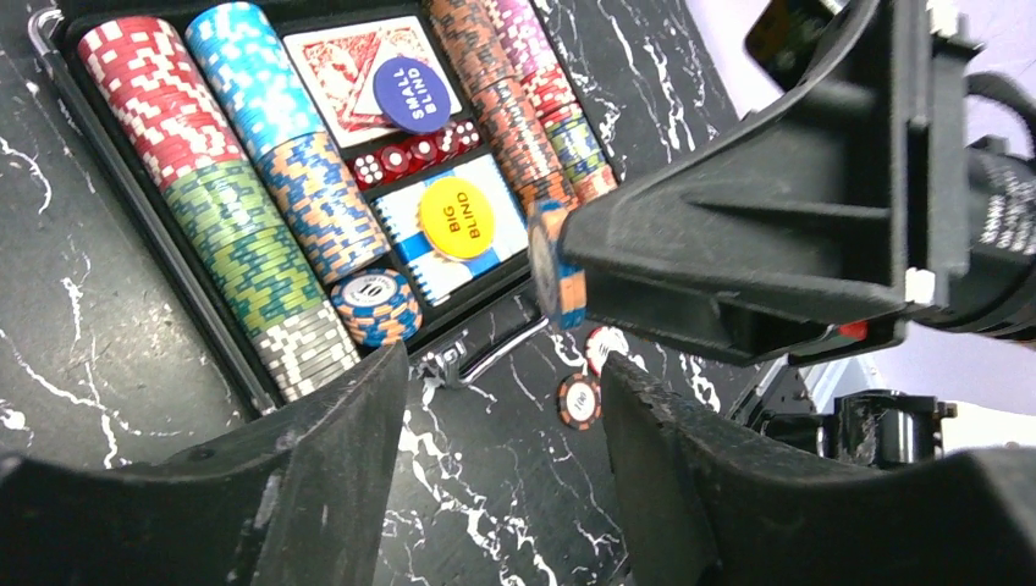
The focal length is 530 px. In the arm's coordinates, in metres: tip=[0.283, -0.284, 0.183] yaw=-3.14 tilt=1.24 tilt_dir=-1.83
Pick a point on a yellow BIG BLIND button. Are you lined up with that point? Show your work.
Yellow BIG BLIND button: pixel (455, 213)
Spot straight below the gripper: (317, 399)
Error right in the picture: about 0.055 m
Error up in the picture: about 0.107 m
Picture right, in the arm's axes = (cos(yaw), sin(yaw)) = (cos(-3.14), sin(-3.14)) = (-1.000, -0.002)
Picture up, in the arm's axes = (-sin(yaw), cos(yaw)) = (0.002, -1.000)
Move = error right * picture right + error up * picture up = 0.055 * (-1.000, -0.002) + 0.107 * (0.002, -1.000) = (-0.055, -0.107) m
New position = tip + move = (0.283, -0.284) + (-0.055, -0.107) = (0.228, -0.391) m
Length of the move = sqrt((-0.055)^2 + (-0.107)^2) = 0.120 m
Lined up (within 0.02 m)? 0.120 >= 0.02, so no
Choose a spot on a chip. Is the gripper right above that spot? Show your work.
Chip: pixel (580, 390)
Spot straight below the gripper: (317, 399)
Error right in the picture: about 0.185 m
Error up in the picture: about 0.017 m
Picture right, in the arm's axes = (cos(yaw), sin(yaw)) = (cos(-3.14), sin(-3.14)) = (-1.000, -0.002)
Picture up, in the arm's axes = (-sin(yaw), cos(yaw)) = (0.002, -1.000)
Move = error right * picture right + error up * picture up = 0.185 * (-1.000, -0.002) + 0.017 * (0.002, -1.000) = (-0.185, -0.017) m
New position = tip + move = (0.283, -0.284) + (-0.185, -0.017) = (0.098, -0.301) m
Length of the move = sqrt((-0.185)^2 + (-0.017)^2) = 0.186 m
Lined up (within 0.02 m)? 0.186 >= 0.02, so no
